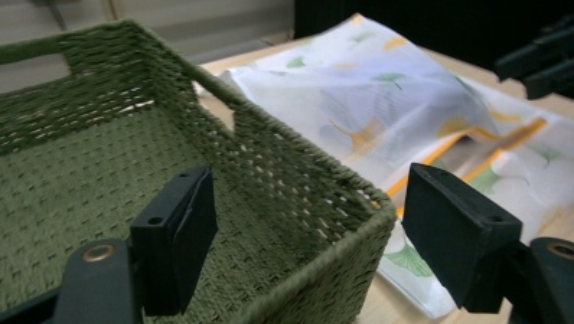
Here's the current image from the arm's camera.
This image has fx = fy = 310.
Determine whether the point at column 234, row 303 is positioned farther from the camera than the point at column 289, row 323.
yes
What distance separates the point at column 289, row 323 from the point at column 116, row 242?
3.8in
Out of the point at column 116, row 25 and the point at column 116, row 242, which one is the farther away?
the point at column 116, row 25
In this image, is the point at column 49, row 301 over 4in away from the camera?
no
